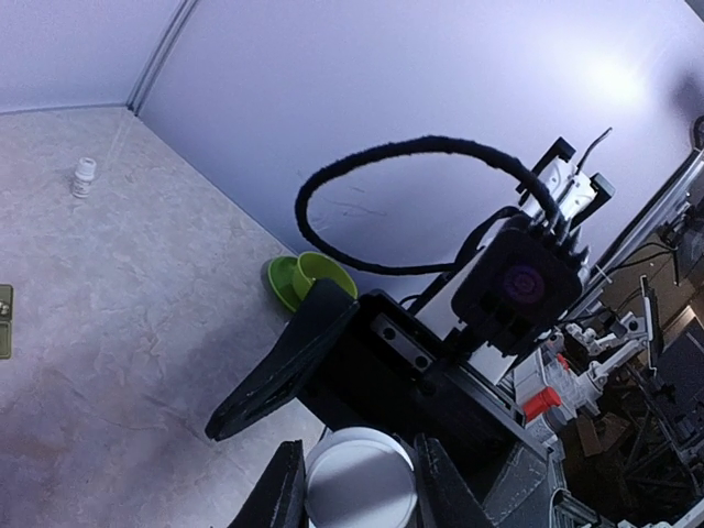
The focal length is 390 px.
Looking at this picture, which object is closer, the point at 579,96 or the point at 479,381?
the point at 479,381

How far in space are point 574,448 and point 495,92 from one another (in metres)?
2.773

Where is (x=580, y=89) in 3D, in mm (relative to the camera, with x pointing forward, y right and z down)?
(583, 419, -322)

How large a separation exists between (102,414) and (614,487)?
11.240 feet

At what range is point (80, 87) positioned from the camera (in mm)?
589

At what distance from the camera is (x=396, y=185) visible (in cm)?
72.5

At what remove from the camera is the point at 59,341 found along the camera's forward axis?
0.976 ft

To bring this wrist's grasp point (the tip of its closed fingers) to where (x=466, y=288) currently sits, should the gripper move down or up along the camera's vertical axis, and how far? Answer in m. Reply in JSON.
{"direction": "up", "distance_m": 0.042}

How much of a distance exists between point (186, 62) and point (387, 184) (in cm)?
52.9

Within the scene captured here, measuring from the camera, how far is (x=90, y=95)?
0.630 meters

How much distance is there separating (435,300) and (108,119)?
0.761 metres

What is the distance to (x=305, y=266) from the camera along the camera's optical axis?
2.069 ft

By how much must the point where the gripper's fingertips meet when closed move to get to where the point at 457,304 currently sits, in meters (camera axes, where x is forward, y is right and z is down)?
(0.049, 0.038, -0.036)

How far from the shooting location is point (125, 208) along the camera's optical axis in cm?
50.0

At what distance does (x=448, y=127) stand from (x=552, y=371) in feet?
1.959

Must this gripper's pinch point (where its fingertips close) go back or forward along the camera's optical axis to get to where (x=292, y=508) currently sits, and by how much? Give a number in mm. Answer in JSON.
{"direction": "back", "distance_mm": 23}

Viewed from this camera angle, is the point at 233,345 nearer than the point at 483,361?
No

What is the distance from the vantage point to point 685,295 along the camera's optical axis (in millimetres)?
3316

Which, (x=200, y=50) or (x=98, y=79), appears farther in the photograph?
(x=200, y=50)

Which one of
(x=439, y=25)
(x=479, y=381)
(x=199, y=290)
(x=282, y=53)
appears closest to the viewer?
(x=479, y=381)

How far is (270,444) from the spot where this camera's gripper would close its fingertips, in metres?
0.332

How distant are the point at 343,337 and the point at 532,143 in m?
0.629

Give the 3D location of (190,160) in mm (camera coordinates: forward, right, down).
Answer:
(804, -366, -235)

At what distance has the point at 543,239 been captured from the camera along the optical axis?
0.113 metres

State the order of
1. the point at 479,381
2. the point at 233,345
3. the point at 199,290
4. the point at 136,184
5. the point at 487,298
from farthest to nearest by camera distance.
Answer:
1. the point at 136,184
2. the point at 199,290
3. the point at 233,345
4. the point at 479,381
5. the point at 487,298

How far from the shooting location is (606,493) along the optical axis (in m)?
2.121

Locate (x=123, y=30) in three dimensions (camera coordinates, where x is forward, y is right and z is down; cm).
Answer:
(58.1, -45.7, -46.6)
